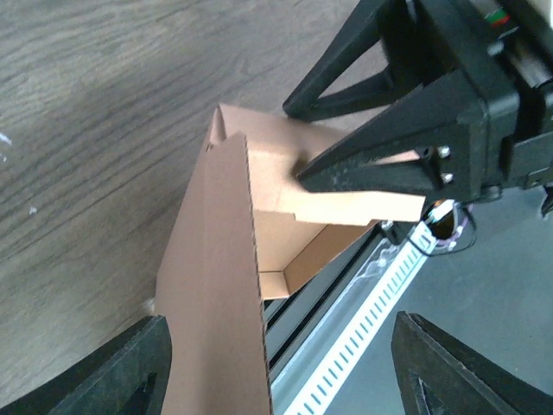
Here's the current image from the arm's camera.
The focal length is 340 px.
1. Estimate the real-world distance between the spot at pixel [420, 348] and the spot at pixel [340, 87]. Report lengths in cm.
~44.0 centimeters
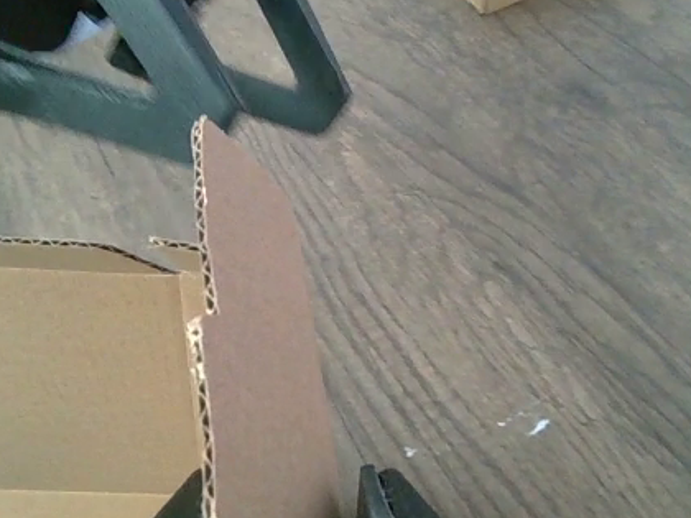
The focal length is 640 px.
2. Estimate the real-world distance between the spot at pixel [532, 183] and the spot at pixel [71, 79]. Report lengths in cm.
~32.9 centimeters
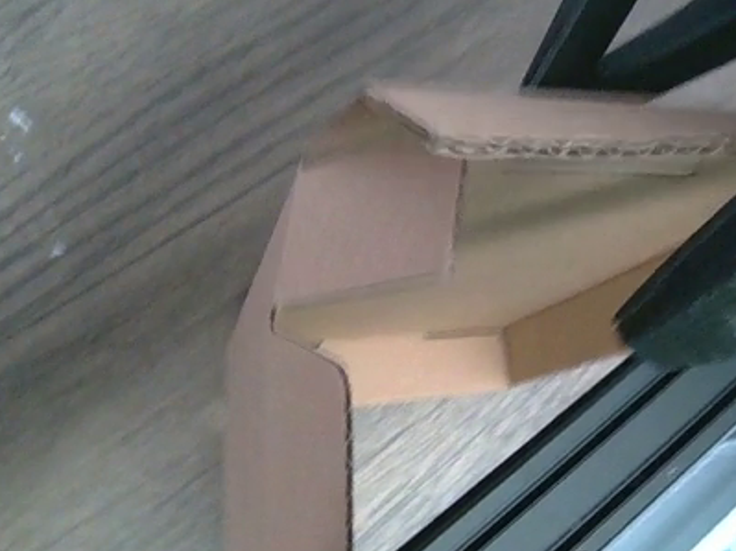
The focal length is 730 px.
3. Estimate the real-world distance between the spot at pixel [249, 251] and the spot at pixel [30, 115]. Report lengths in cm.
~11.6 centimeters
